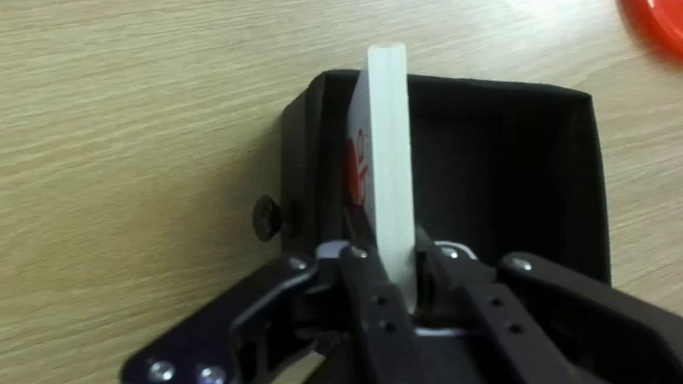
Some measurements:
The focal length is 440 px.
### The small round black knob: how long?
A. 2.3 centimeters
B. 8.6 centimeters
C. 4.4 centimeters
D. 16.7 centimeters
A.

### distance from camera to the small round black knob?
A. 21.2 centimeters
B. 102.4 centimeters
C. 224.8 centimeters
D. 46.6 centimeters
A.

### How far should the jaws open to grab the small round black knob?
A. 2.7 centimeters
B. 8.8 centimeters
C. 4.8 centimeters
D. 1.5 centimeters
D.

